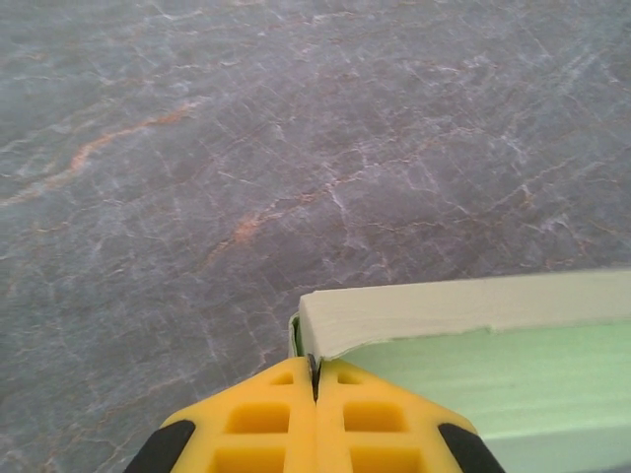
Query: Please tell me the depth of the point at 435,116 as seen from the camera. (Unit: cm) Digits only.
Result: 29.2
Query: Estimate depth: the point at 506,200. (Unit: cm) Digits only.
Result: 26.5
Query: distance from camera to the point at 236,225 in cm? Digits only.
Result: 23.2
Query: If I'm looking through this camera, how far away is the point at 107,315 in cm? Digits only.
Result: 20.0
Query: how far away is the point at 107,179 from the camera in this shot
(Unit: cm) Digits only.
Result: 23.5
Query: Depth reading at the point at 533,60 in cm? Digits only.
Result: 33.7
